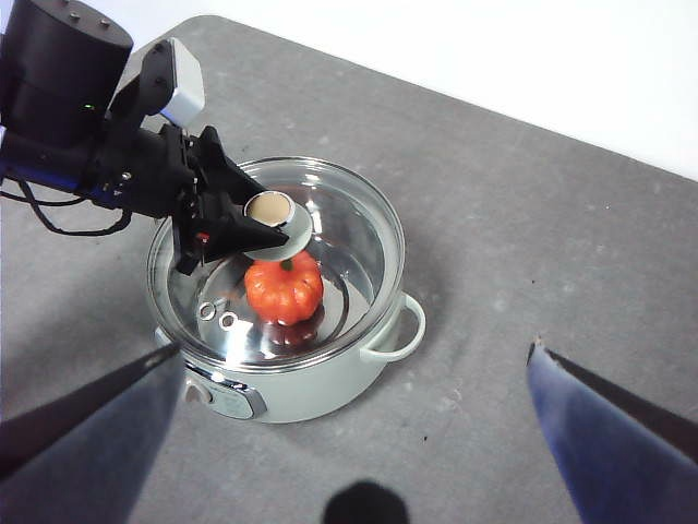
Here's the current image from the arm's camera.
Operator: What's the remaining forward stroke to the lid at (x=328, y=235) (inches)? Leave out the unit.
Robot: 16.3
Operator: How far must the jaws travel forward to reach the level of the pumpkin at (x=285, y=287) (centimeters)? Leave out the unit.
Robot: 32.1
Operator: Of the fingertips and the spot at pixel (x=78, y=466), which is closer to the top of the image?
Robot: the fingertips
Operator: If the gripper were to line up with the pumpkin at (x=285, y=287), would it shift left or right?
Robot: left
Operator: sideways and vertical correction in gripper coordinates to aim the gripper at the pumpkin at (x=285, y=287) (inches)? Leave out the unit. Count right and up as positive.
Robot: [-2.7, -4.9]
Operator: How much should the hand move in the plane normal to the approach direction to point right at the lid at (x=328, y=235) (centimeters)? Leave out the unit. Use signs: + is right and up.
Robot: [-3.2, -10.3]
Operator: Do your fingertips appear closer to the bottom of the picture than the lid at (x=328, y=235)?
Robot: yes
